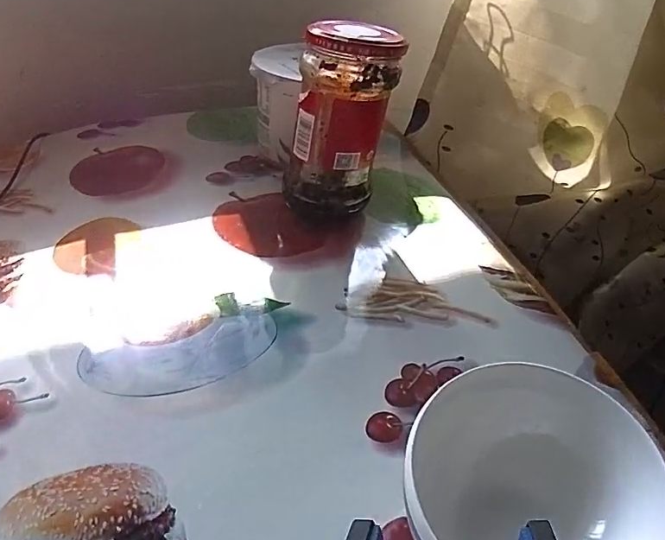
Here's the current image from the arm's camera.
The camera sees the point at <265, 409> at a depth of 24.7 cm.
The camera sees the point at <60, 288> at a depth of 30.0 cm.
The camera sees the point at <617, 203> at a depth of 47.8 cm.
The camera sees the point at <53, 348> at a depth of 26.3 cm.
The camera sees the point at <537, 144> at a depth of 46.6 cm.
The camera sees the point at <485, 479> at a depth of 19.2 cm.
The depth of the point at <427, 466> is 17.3 cm.
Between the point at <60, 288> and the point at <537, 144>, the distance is 41.1 cm.
